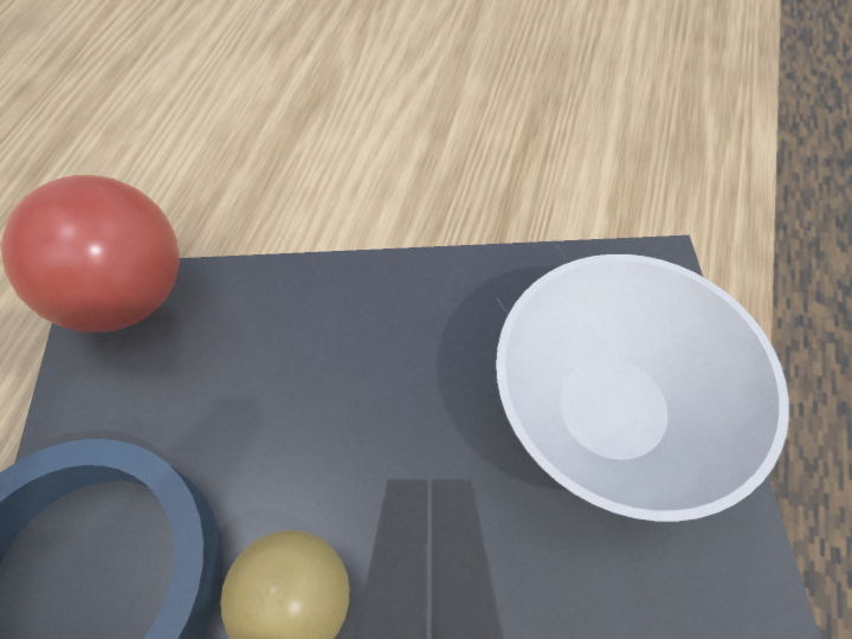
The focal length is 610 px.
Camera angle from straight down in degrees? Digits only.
29
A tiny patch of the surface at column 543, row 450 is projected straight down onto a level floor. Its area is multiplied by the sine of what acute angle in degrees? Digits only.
34
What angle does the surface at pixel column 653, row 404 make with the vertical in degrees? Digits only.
90
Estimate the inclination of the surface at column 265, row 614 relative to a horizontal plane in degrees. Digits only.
21
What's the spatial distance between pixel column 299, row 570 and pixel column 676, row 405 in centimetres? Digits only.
16
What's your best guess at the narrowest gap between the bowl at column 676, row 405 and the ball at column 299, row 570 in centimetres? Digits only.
8
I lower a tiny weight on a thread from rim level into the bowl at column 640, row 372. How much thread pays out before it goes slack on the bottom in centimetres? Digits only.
4
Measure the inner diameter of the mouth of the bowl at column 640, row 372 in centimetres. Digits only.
10
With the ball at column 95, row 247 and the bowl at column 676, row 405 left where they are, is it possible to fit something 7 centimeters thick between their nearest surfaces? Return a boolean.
True
